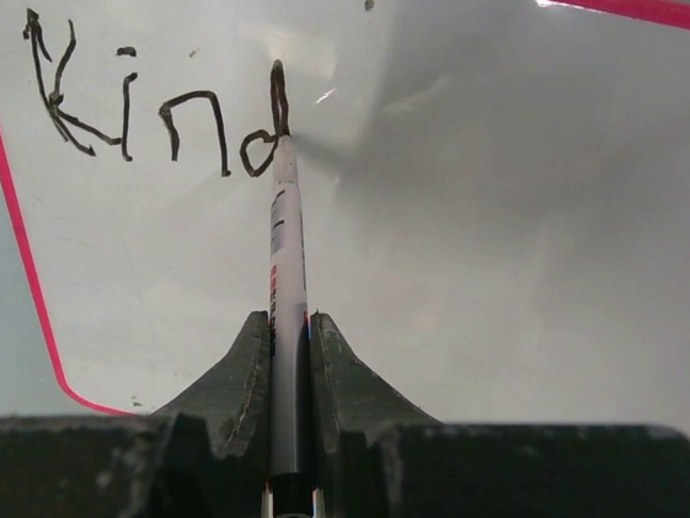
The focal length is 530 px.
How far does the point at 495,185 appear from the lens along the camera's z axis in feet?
0.641

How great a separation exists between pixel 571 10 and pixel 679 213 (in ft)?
0.276

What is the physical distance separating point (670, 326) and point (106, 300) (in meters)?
0.253

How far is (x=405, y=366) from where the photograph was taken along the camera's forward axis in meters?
0.260

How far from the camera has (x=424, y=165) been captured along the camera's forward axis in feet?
0.635

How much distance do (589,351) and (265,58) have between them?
183 millimetres

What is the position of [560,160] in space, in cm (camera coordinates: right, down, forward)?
(7.3, -3.3, 18.7)

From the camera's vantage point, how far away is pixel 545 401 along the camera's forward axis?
263 mm

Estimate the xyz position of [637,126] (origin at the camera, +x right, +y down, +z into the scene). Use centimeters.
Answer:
(9.2, -4.2, 17.7)

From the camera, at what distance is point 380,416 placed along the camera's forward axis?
7.8 centimetres

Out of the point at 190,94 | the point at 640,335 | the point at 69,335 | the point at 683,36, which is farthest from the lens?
the point at 69,335

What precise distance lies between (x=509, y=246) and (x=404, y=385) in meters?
0.095

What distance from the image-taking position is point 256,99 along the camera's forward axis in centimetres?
18.5

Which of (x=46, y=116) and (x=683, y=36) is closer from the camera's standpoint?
(x=683, y=36)

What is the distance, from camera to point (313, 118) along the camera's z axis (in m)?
0.187

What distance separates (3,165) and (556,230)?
225 millimetres

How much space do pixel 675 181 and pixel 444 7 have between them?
98 millimetres

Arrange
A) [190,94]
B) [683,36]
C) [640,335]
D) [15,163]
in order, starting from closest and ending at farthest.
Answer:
[683,36], [190,94], [15,163], [640,335]

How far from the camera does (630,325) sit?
229 mm

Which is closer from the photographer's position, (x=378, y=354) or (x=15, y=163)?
(x=15, y=163)

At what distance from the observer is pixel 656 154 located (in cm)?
18.2

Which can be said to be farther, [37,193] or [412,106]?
[37,193]

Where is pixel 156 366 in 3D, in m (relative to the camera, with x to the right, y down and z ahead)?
(-0.104, 0.059, 0.283)
